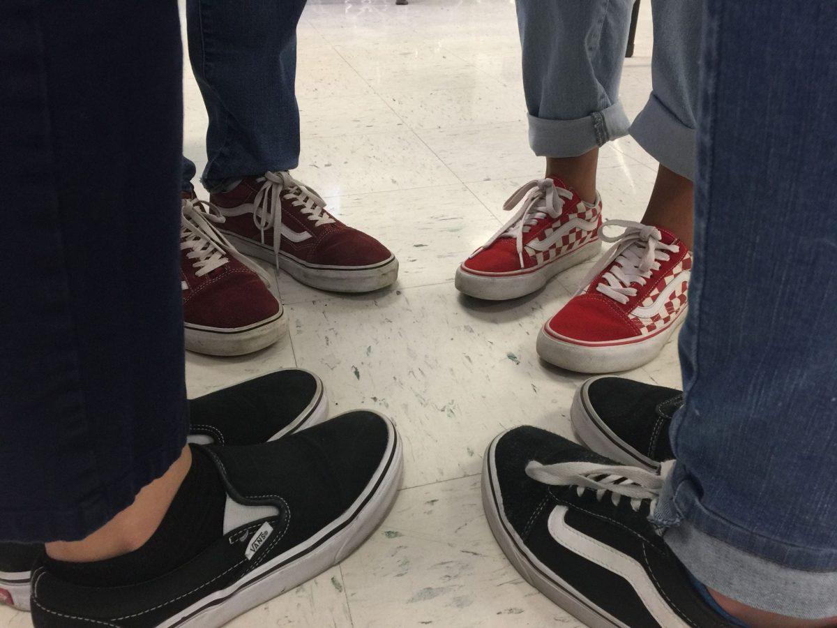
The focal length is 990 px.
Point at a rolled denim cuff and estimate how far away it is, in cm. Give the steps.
Location: (577, 132)
Opposite edges: (529, 142), (629, 121)
Size in the image = √((629 - 529)² + (142 - 121)²) = 102 px
True size ≈ 12.4 cm
Distance = focal length × true size / size in the image = 990 × 12.4 / 102 = 120.4 cm
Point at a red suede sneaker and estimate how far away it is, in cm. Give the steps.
Location: (302, 235)
Opposite edges: (215, 193), (393, 282)
Size in the image = √((393 - 215)² + (282 - 193)²) = 199 px
True size ≈ 24.2 cm
Distance = focal length × true size / size in the image = 990 × 24.2 / 199 = 120.4 cm
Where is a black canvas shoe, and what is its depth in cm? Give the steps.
Location: (626, 419)
Opposite edges: (572, 401), (668, 434)
Size in the image = √((668 - 572)² + (434 - 401)²) = 102 px
True size ≈ 9.2 cm
Distance = focal length × true size / size in the image = 990 × 9.2 / 102 = 89.3 cm
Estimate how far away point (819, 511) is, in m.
0.62
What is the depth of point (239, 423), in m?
0.88
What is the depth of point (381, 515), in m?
0.84
